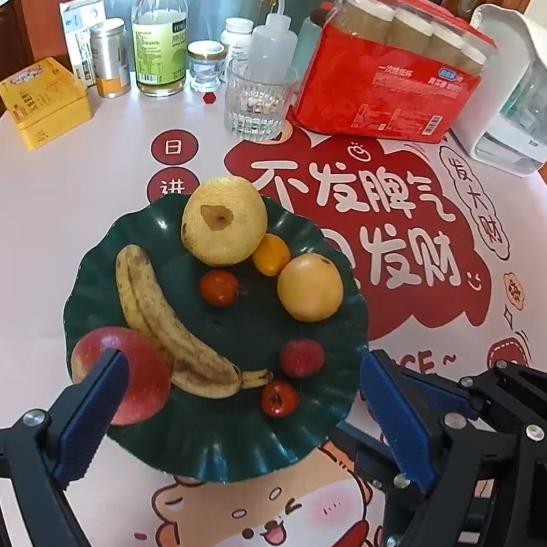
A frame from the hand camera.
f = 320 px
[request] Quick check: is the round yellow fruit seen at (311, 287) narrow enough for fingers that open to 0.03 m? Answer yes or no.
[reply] no
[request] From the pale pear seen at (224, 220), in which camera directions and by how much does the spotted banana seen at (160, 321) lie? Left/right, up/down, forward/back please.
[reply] left: 0.043 m, down: 0.073 m and back: 0.021 m
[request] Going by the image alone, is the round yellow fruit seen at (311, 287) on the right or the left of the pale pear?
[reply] right
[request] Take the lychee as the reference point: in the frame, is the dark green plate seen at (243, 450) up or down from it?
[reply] down
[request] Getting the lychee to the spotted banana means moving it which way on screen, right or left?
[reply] left
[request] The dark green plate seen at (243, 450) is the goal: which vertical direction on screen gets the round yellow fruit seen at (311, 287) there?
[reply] down
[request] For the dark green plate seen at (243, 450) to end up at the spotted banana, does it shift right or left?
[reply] left
